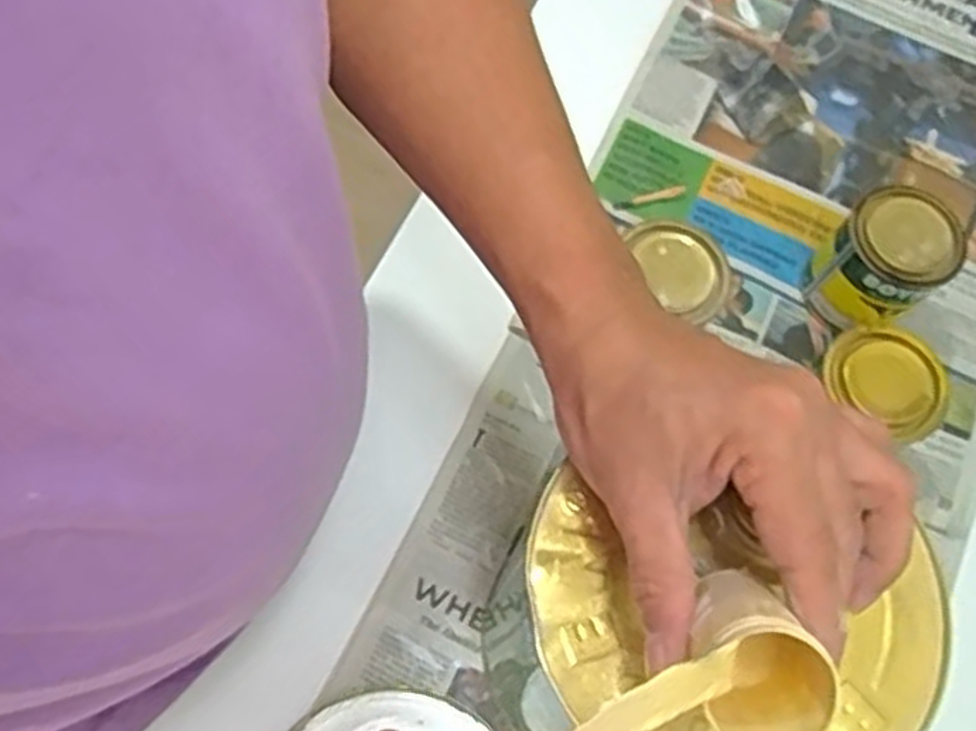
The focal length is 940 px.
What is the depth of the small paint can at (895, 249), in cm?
62.0
